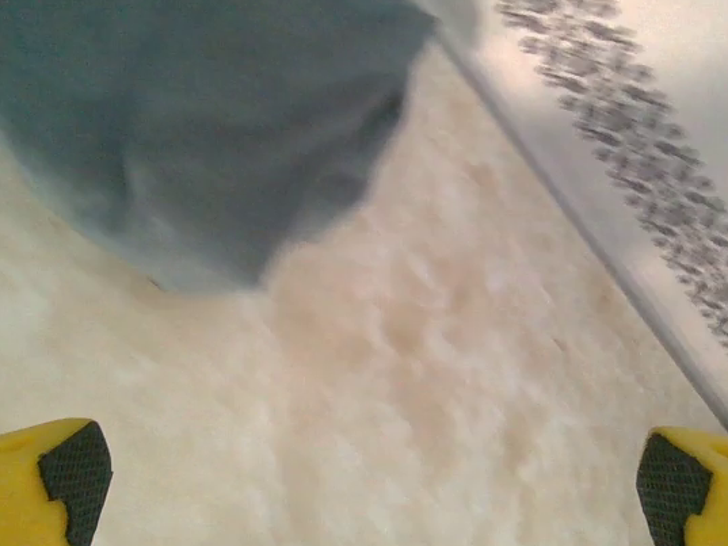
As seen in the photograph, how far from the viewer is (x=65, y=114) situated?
18.6 centimetres

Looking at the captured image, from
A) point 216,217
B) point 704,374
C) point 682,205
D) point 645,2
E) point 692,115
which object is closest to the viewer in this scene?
point 216,217

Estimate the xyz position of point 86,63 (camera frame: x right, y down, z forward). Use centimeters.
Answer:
(-10.1, -7.6, 19.0)

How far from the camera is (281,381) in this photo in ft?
0.88

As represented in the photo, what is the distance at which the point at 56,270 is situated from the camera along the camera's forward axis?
211 millimetres

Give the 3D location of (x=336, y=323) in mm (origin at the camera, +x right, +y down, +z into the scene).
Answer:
(-15, 28, 296)

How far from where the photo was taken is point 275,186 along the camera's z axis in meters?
0.23

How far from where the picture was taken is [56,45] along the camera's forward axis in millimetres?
183

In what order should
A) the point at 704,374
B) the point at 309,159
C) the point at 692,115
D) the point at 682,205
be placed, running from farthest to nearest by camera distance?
1. the point at 704,374
2. the point at 682,205
3. the point at 692,115
4. the point at 309,159

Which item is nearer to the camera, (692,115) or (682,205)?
(692,115)

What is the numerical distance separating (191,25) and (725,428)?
0.74 meters

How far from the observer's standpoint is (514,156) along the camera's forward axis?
0.44 m

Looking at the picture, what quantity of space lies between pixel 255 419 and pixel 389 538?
109 mm

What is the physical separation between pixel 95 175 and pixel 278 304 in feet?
0.36

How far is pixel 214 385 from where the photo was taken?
0.809ft

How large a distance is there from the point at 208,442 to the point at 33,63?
16.5cm

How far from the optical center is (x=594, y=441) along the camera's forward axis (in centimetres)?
45.1

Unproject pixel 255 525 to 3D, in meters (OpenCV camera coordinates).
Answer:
(-0.050, 0.116, 0.249)

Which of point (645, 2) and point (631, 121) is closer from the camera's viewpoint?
point (645, 2)

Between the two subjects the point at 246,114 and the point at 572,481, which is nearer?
the point at 246,114

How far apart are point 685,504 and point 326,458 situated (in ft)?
0.71

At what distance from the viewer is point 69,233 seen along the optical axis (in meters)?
0.22

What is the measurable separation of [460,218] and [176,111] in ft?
0.73
